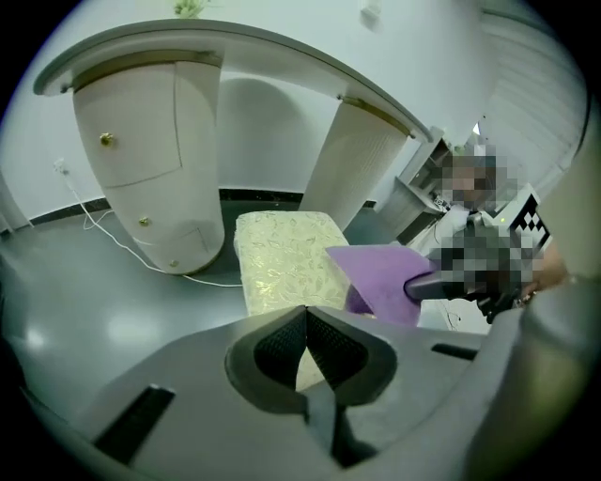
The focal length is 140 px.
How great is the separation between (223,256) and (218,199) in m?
0.28

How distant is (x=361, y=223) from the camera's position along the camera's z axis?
4.079 ft

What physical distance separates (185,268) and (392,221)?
1705mm

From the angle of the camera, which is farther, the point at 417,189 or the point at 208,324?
the point at 417,189

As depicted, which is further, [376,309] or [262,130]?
[262,130]

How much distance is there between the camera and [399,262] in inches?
6.32

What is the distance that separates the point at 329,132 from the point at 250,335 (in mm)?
626

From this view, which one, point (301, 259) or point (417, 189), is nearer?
point (301, 259)

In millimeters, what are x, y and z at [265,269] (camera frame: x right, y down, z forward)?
(-63, 51, 230)

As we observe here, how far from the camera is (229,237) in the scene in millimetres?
719

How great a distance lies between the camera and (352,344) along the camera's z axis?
0.06 metres

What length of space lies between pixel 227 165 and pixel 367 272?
2.885ft

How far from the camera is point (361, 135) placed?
0.37 m

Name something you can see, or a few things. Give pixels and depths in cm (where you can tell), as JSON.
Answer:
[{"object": "cabinet pedestal", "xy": [149, 160]}, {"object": "cloth", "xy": [380, 278], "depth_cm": 16.1}, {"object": "seat", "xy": [283, 258], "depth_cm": 25.2}, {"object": "curved white desk", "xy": [236, 56]}]

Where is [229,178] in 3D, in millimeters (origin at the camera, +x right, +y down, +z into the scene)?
(-450, -366, 775)

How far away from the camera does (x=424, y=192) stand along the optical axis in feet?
4.69

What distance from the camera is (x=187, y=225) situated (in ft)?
1.22

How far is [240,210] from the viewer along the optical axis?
0.86 meters
